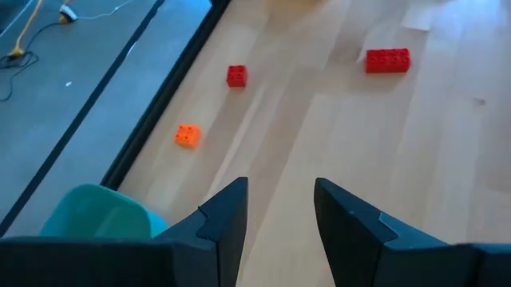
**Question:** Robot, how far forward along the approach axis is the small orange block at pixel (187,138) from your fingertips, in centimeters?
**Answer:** 29.9cm

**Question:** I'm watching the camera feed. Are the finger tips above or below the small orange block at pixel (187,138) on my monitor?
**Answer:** Below

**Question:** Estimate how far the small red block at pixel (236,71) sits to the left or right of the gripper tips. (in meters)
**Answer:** 0.048m left

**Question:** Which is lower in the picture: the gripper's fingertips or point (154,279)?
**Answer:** Point (154,279)

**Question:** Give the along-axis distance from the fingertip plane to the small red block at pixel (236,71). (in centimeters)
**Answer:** 37.3cm

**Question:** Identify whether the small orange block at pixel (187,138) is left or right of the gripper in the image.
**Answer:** Left

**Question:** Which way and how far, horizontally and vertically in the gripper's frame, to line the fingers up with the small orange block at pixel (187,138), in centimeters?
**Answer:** 12.5cm left, 7.5cm down

